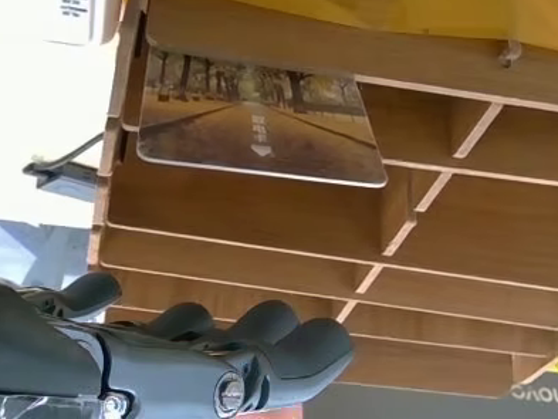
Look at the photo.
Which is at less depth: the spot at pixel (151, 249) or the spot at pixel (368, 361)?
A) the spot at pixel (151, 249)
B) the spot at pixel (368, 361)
A
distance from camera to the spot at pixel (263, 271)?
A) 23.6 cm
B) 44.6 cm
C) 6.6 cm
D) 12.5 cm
A
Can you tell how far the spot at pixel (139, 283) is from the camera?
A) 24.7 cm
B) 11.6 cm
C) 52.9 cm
A
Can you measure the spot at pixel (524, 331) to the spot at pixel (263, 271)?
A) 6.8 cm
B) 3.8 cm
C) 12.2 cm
C
